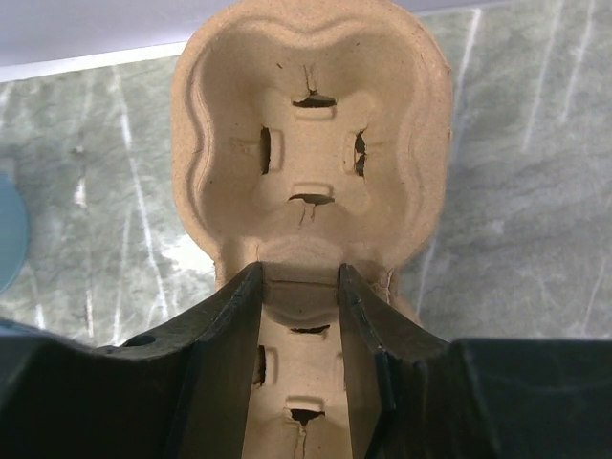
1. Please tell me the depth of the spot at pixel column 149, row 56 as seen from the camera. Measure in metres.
0.26
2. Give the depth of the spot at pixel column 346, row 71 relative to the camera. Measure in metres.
0.15
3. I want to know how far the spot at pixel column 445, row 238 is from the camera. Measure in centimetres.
23
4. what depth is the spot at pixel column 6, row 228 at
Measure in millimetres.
257
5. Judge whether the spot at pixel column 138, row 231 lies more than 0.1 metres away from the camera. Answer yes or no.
yes
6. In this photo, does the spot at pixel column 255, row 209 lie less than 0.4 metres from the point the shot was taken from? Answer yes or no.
yes
